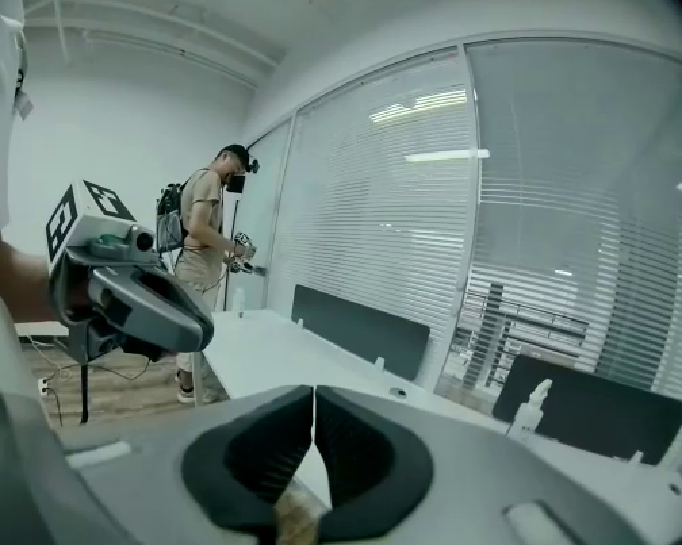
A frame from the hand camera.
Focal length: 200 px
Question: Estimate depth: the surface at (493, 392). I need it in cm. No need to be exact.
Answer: 60 cm.

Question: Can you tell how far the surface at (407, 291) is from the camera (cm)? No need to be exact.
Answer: 86 cm.

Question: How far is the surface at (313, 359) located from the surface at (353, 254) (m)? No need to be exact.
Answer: 0.55 m.

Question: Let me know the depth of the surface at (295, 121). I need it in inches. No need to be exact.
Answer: 59 in.

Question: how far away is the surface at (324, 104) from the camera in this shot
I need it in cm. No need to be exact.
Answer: 130 cm.

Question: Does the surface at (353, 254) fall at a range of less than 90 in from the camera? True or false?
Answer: True.

